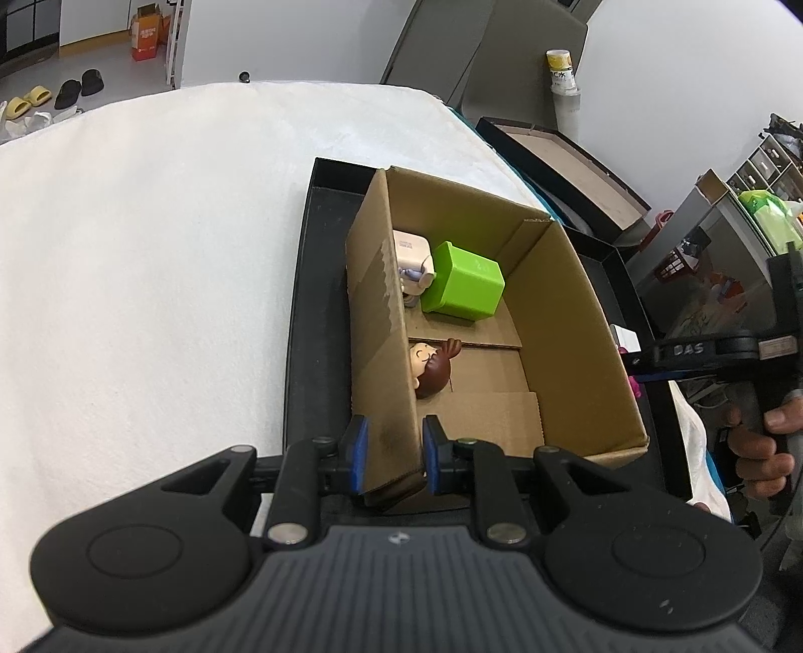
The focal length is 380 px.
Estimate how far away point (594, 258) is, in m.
0.48
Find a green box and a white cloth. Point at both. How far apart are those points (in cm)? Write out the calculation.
Green box: pixel (466, 289), depth ~ 27.3 cm
White cloth: pixel (151, 218), depth ~ 27.0 cm
Difference across the image ~ 27.9 cm
Depth difference = 27.3 - 27.0 = 0.3 cm
Straight-line distance = sqrt(difference across the image**2 + depth difference**2) = sqrt(27.9**2 + 0.3**2) = 27.9 cm
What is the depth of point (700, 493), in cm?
33.4
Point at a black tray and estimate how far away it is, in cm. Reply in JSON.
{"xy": [319, 345], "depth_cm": 25.9}
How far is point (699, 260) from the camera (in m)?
0.64
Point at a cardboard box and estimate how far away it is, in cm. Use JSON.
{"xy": [536, 372], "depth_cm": 29.5}
